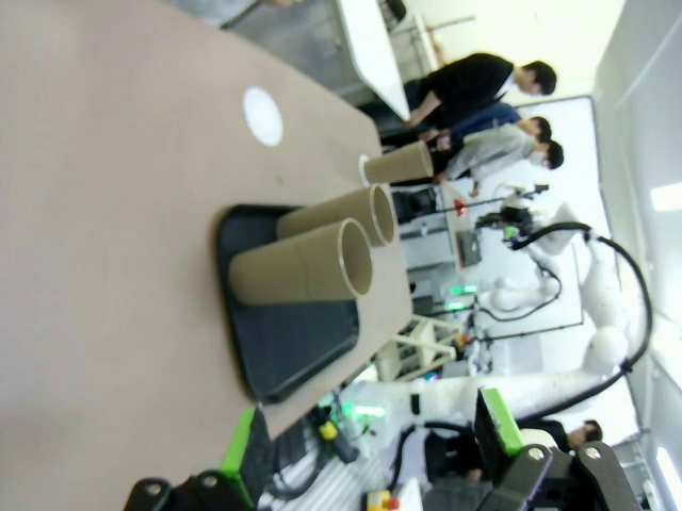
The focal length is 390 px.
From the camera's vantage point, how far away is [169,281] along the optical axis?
0.376 metres

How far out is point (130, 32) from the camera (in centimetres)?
34.1

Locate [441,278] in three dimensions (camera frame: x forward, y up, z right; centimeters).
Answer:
(265.7, -11.1, 69.5)

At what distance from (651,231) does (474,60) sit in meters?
2.622

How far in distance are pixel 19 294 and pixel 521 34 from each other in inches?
164.99

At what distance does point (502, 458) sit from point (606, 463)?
32 mm

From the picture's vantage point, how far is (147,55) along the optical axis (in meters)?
0.366

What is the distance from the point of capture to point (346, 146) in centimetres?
86.3

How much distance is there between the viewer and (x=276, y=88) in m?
0.620

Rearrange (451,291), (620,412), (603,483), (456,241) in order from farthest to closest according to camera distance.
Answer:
(620,412)
(451,291)
(456,241)
(603,483)

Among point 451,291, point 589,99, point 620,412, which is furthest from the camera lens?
point 620,412

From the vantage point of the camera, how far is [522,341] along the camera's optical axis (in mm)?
2896

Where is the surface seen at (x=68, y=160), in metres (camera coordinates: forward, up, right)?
(0.278, 0.092, -0.246)

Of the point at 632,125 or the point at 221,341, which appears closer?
the point at 221,341

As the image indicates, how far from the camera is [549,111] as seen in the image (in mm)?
3148

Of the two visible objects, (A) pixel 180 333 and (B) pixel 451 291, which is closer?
(A) pixel 180 333

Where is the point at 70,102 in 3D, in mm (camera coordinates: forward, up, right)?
(277, 150, -255)

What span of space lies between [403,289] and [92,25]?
957 millimetres

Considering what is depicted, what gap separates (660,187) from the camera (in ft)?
8.369

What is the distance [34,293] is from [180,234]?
18.2cm

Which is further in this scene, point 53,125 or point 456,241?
point 456,241

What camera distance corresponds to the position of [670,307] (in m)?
2.573

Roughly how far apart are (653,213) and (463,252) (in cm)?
230.5
